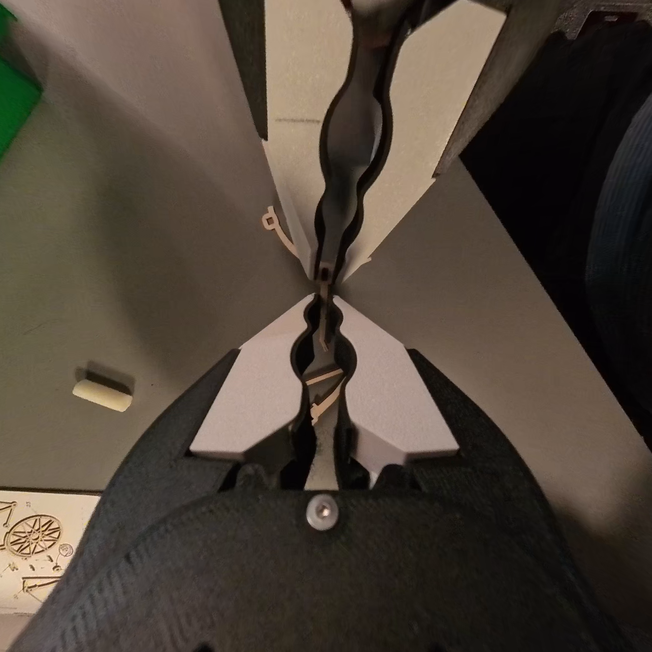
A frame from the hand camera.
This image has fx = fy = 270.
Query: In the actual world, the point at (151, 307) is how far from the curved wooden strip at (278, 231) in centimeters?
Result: 8.4cm
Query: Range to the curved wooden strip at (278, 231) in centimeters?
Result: 14.7cm
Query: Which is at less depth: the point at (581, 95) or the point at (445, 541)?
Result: the point at (445, 541)
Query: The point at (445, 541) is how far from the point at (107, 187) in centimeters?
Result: 20.2cm
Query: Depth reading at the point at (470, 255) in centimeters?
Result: 15.2cm
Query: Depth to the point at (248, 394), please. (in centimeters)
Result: 7.8cm
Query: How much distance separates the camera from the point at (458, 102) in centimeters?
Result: 8.5cm
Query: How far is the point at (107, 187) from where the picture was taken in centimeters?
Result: 14.6cm
